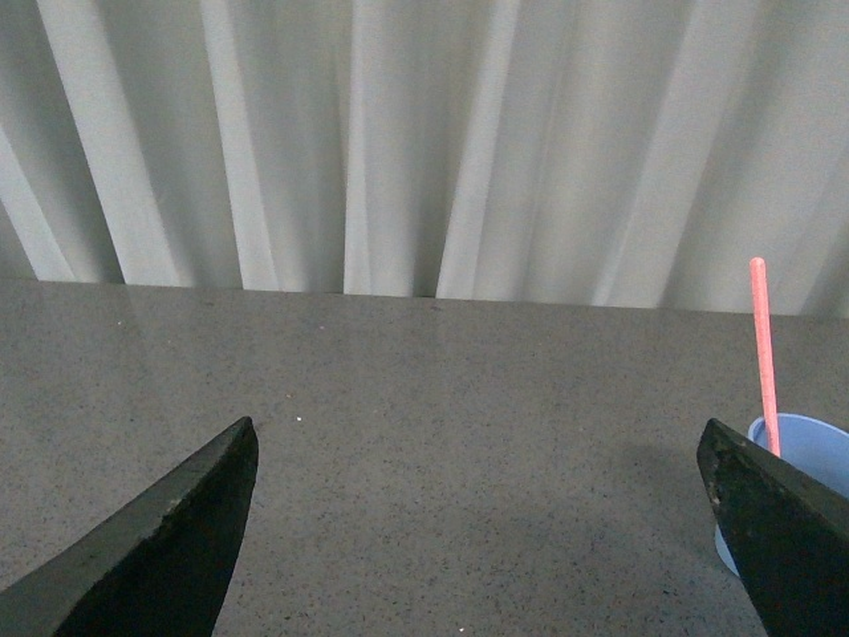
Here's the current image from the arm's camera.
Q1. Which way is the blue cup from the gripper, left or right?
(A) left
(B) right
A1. B

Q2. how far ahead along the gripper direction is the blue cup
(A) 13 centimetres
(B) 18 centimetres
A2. B

